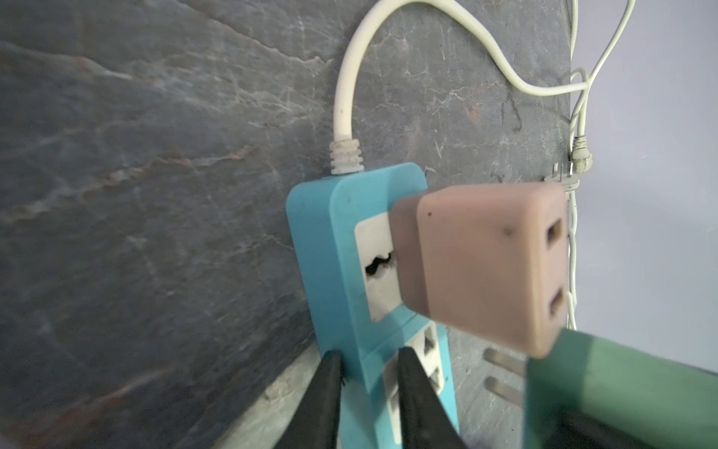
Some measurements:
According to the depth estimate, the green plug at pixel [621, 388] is 6.1 cm from the camera.
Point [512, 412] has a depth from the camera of 25.9 cm.
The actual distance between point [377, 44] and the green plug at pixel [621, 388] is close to 14.7 cm.
